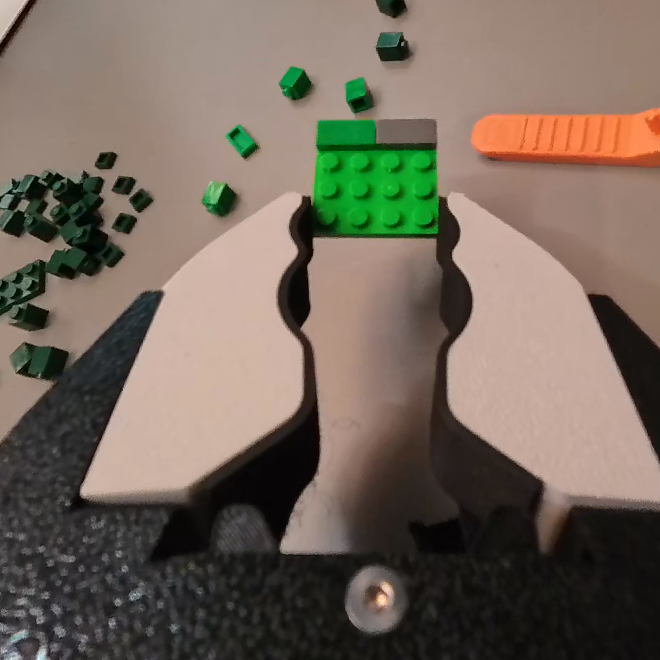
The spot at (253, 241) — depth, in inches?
4.2in
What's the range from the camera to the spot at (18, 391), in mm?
217mm
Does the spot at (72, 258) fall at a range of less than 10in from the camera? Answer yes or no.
yes
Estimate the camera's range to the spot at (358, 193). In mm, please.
128mm
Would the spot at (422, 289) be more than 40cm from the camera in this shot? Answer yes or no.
no
